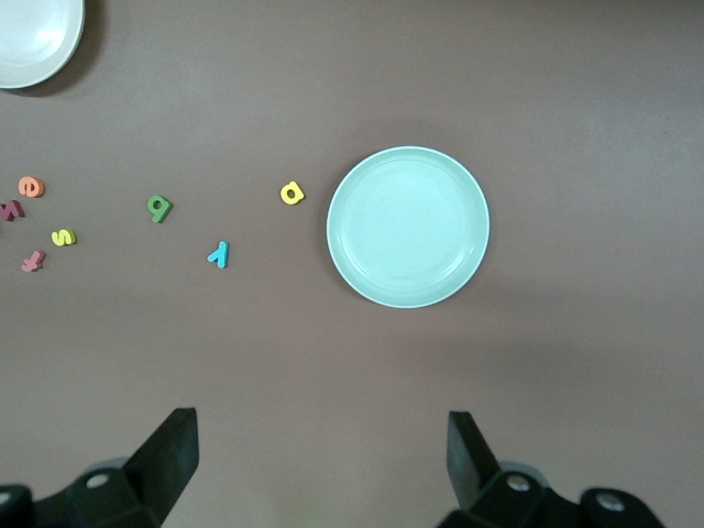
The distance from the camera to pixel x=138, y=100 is 52 cm.
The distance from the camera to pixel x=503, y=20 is 49 cm.
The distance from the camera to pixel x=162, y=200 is 53 cm.
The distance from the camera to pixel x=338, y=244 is 54 cm.
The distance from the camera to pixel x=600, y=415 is 59 cm.
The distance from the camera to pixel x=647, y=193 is 53 cm.
